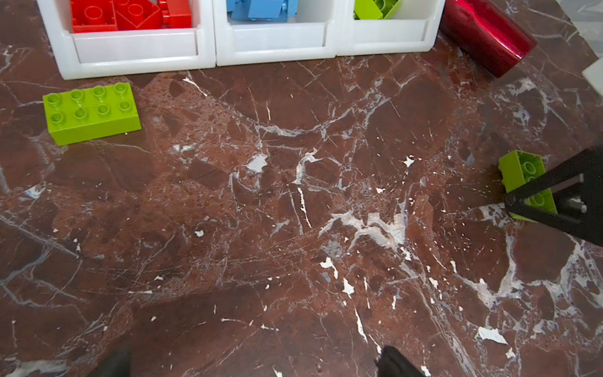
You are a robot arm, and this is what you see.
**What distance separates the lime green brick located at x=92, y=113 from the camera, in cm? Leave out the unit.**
20.9

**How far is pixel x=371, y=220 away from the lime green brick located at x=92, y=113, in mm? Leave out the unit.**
247

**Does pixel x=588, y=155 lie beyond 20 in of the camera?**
no

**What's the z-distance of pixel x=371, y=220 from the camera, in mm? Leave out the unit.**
285

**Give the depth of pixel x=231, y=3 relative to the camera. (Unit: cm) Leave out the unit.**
28.4

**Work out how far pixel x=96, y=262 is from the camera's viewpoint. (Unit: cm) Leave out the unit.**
19.2

